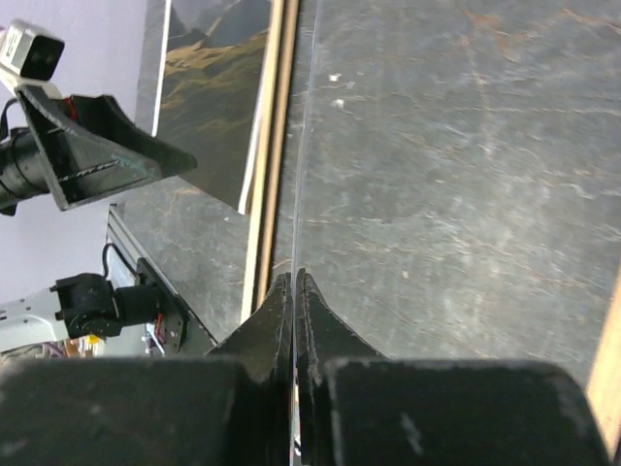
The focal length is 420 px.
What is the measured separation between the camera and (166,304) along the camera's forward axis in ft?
2.13

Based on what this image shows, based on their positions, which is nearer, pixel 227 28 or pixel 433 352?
pixel 433 352

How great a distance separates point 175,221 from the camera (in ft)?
2.08

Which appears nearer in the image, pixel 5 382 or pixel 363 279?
pixel 5 382

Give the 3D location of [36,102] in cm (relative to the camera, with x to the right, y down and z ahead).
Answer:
(-21.4, -10.2, 31.9)

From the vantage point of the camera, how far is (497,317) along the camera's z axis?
272mm

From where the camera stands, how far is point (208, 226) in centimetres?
55.6

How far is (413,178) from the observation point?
31.5 centimetres

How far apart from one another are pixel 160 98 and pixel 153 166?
14.33 inches

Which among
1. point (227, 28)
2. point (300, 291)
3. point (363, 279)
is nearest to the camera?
point (300, 291)

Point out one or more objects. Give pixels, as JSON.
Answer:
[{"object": "clear sheet", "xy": [306, 146]}]

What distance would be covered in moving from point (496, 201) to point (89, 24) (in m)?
0.76

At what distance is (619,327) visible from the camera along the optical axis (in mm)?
205

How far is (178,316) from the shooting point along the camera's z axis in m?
0.62

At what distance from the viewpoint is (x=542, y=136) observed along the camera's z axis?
248 mm

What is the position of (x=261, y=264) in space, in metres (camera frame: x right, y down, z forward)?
(-0.053, 0.034, 0.449)

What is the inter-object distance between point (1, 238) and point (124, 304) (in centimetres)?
35.3

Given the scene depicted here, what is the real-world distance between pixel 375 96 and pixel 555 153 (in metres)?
0.14
